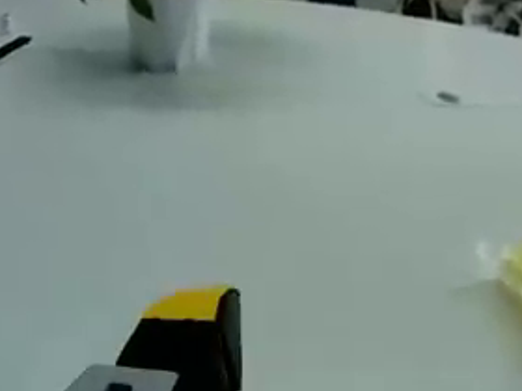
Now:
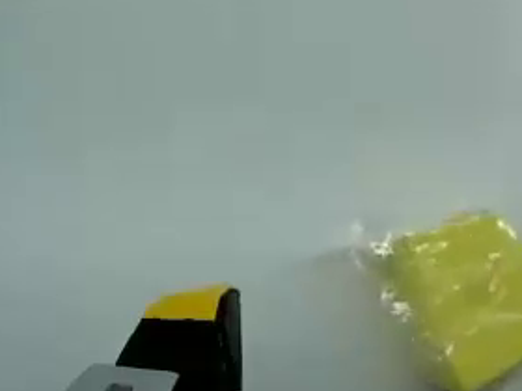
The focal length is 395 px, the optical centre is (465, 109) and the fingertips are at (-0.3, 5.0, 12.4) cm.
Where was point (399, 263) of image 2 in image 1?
[513, 264]
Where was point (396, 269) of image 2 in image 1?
[512, 267]
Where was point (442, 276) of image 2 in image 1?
out of view
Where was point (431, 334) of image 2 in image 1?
out of view
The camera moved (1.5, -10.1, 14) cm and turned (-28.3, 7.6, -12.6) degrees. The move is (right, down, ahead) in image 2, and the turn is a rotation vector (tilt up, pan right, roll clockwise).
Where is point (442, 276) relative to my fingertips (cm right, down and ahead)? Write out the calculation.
In image 1: out of view, so can't triangulate
Estimated depth ≈ 18.3 cm
Right of the camera ≈ -1.1 cm
Down from the camera ≈ 8.3 cm
Offset = (right, down, depth) - fingertips = (-1.1, 8.3, 18.3) - (-0.3, 5.0, 12.4) = (-0.8, 3.3, 5.9) cm
Between the fingers? no
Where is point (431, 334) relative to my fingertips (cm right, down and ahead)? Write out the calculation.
In image 1: out of view, so can't triangulate
Estimated depth ≈ 16.8 cm
Right of the camera ≈ -1.6 cm
Down from the camera ≈ 10.8 cm
Offset = (right, down, depth) - fingertips = (-1.6, 10.8, 16.8) - (-0.3, 5.0, 12.4) = (-1.3, 5.8, 4.4) cm
Between the fingers? no
